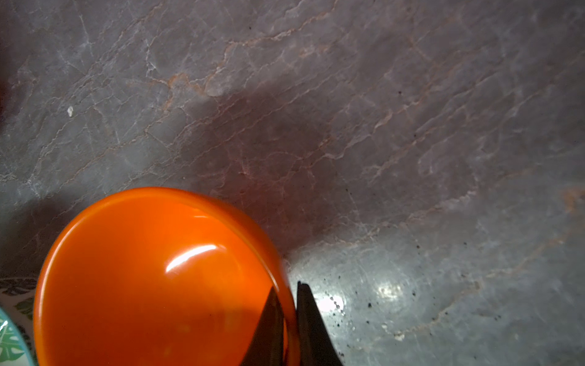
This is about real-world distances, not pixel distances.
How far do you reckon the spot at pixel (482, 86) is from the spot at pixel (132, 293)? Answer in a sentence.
The spot at pixel (482, 86) and the spot at pixel (132, 293) are 0.23 m apart.
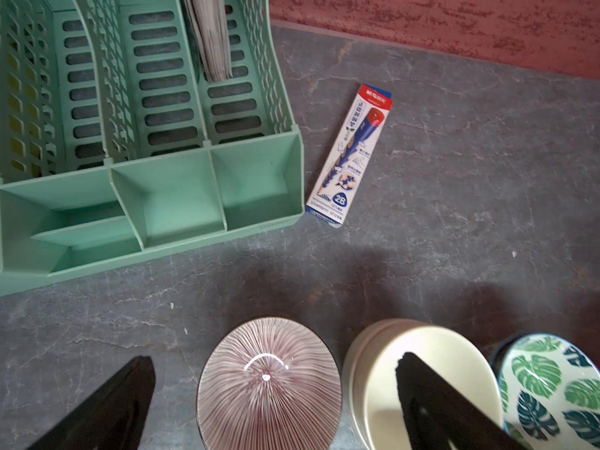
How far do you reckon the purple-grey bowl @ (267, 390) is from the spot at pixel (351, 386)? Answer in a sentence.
The purple-grey bowl @ (267, 390) and the spot at pixel (351, 386) are 0.08 m apart.
